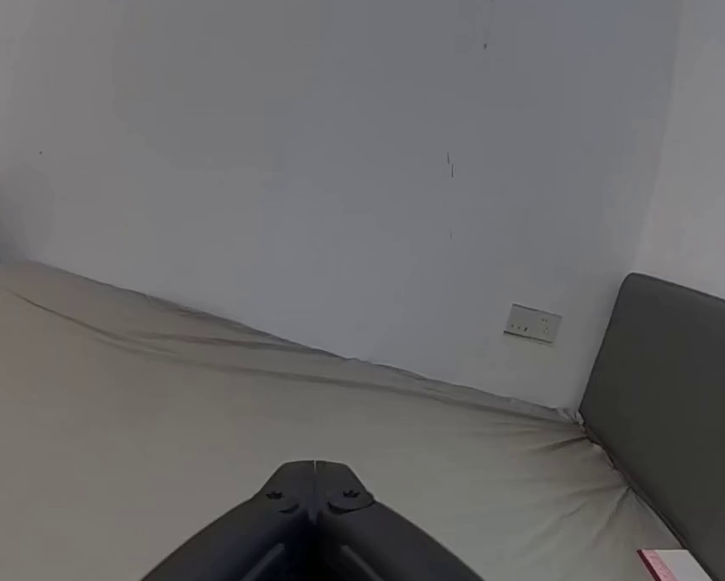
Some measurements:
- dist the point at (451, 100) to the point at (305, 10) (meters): 0.5
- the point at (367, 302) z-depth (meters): 1.5
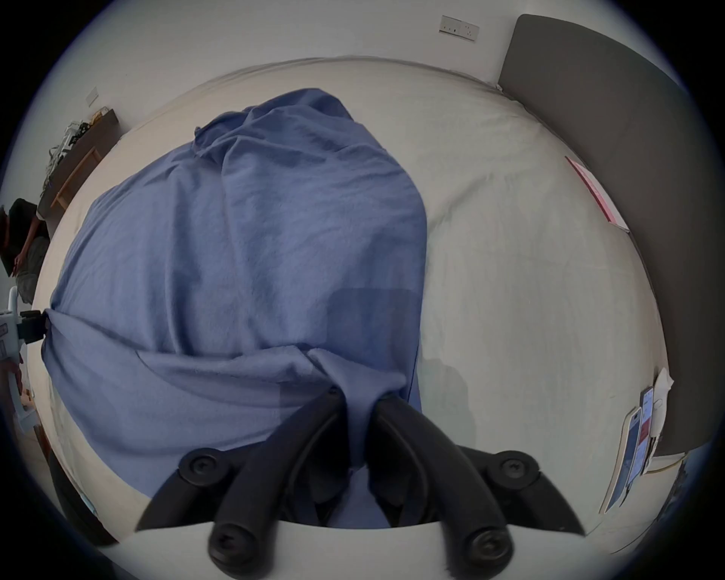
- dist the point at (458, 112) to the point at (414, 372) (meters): 0.4
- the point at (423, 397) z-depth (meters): 0.1
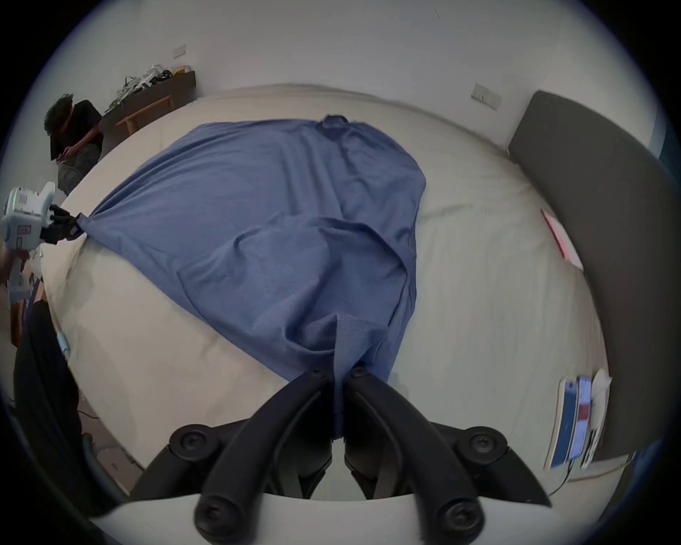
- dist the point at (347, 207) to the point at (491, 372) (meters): 0.3
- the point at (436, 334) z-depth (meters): 0.2
